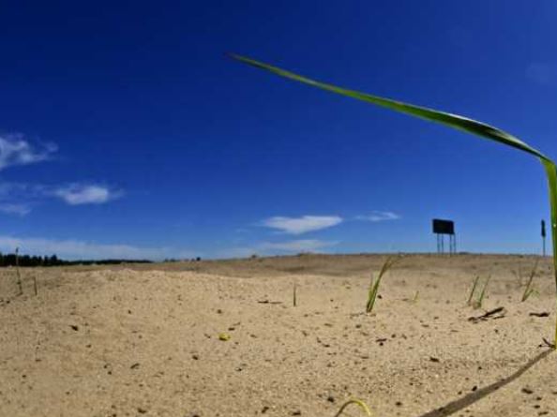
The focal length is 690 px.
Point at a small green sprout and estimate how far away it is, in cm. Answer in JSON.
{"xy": [19, 275], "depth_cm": 130.7}
